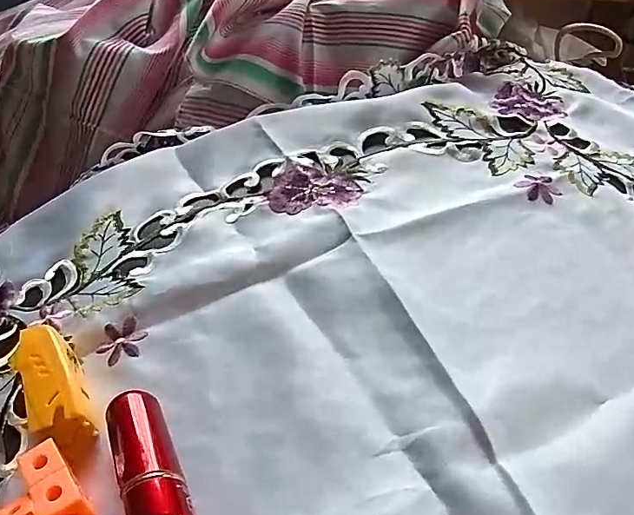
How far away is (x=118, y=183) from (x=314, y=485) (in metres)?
0.26

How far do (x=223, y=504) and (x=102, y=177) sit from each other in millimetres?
268

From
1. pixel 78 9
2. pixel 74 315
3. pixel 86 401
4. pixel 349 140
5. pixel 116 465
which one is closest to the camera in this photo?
pixel 116 465

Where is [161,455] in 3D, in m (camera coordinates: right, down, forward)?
(-0.059, 0.076, 0.188)

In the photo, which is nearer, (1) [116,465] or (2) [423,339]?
(1) [116,465]

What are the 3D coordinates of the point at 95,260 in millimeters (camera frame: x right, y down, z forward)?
(-138, -2, 318)

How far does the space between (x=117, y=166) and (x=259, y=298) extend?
0.591ft

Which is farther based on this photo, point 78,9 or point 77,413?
point 78,9

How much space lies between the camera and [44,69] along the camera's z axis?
43.8cm

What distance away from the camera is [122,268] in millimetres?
308

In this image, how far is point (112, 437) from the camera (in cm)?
19.9

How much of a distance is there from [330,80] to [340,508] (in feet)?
1.14

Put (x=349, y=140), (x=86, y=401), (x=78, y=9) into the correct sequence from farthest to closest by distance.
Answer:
(x=78, y=9) → (x=349, y=140) → (x=86, y=401)

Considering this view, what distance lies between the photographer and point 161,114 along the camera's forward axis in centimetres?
44.1

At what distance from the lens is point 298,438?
208mm

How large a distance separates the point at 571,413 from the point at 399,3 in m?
0.37

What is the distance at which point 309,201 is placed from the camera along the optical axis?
32.8 cm

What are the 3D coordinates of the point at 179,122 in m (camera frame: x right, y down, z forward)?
(-0.107, -0.117, 0.430)

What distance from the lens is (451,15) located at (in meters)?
0.45

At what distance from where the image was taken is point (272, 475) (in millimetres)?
197

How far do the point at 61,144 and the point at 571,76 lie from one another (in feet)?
1.55

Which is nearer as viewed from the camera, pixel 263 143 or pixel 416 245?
pixel 416 245

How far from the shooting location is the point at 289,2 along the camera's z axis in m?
0.47
